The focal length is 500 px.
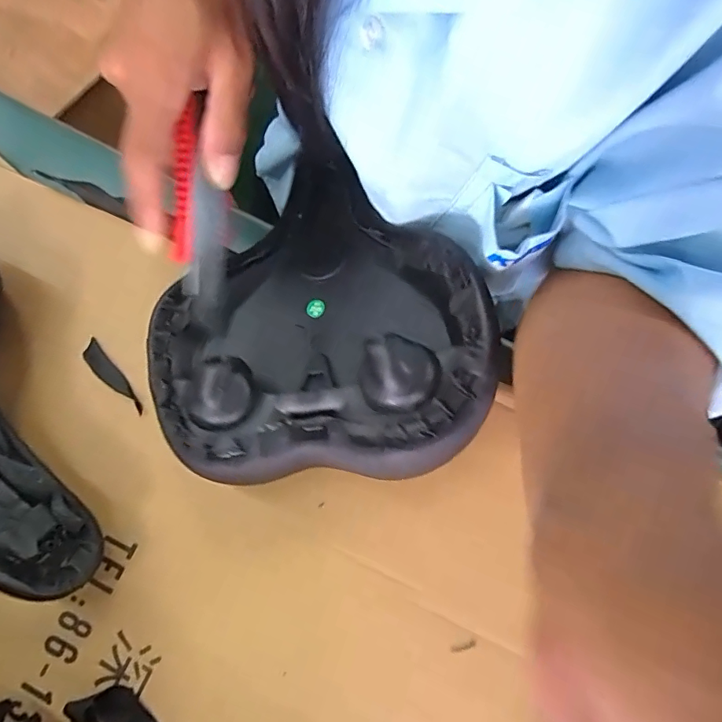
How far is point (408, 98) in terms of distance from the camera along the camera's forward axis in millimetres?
200

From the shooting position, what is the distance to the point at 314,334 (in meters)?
0.265

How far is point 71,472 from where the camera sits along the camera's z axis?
286 millimetres

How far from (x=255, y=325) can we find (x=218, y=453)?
76mm

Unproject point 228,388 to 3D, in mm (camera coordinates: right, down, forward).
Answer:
(-62, 13, 234)

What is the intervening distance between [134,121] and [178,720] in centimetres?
29.2

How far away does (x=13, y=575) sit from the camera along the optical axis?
9.28 inches

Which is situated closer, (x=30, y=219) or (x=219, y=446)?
(x=219, y=446)

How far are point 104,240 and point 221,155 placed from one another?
13.3 centimetres

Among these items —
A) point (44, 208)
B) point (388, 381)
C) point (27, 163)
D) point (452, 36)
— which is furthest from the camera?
point (27, 163)

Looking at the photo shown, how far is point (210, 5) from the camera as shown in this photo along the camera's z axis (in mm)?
218

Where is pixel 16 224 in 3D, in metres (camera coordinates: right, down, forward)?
(-0.238, -0.094, 0.344)

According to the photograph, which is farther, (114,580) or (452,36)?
(114,580)

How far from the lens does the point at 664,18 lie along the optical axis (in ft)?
0.476

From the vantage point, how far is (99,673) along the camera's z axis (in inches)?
10.23

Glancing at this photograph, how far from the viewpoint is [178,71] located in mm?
223

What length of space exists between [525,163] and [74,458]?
281 mm

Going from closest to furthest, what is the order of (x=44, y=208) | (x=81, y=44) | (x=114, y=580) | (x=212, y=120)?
(x=212, y=120)
(x=114, y=580)
(x=44, y=208)
(x=81, y=44)

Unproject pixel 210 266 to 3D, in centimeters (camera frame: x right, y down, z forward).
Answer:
(-8.0, -5.0, 26.3)

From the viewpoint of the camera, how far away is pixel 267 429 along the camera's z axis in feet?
0.783

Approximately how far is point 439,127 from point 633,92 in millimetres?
68

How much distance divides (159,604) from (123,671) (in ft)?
0.118

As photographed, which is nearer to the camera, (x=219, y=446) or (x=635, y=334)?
(x=635, y=334)
